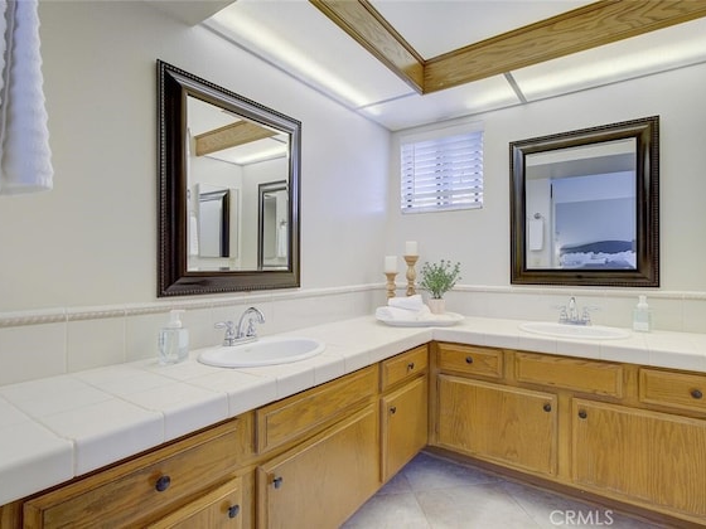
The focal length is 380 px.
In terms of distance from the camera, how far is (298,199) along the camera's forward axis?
212 centimetres

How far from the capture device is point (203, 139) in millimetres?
1644

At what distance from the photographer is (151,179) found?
1484mm

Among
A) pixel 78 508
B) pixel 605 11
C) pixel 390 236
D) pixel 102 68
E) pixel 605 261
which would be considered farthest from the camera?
pixel 390 236

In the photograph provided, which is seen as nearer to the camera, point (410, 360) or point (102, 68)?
point (102, 68)

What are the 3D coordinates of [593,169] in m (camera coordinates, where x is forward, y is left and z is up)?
(2.17, -1.41, 0.56)

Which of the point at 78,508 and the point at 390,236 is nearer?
the point at 78,508

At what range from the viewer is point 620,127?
2093 millimetres

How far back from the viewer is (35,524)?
0.75 meters

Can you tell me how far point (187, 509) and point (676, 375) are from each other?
188 cm

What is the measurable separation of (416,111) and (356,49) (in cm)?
82

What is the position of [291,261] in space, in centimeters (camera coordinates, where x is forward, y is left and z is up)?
(208, 33, 2)

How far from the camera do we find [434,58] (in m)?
2.18

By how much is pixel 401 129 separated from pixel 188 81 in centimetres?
171

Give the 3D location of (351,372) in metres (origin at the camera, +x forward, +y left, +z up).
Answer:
(1.55, 0.01, -0.44)

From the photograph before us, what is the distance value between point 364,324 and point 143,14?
177 cm

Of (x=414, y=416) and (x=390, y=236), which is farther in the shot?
(x=390, y=236)

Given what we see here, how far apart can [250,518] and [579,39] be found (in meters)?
2.40

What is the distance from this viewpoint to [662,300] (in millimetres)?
1990

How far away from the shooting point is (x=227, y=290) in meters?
1.74

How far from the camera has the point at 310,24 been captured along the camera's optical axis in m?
1.67

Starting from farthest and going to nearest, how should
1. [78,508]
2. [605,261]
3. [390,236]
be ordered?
[390,236] → [605,261] → [78,508]

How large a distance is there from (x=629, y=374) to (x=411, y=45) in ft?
6.43
